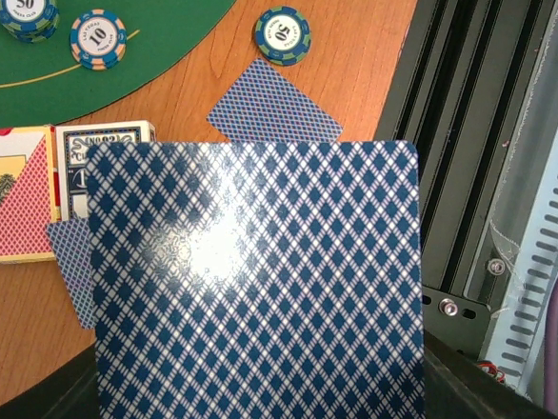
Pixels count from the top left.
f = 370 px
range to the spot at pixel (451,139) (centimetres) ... 29
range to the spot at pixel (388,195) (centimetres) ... 7
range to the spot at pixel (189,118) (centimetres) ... 27
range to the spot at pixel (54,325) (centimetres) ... 27
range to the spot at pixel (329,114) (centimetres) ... 28
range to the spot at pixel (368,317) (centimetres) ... 7
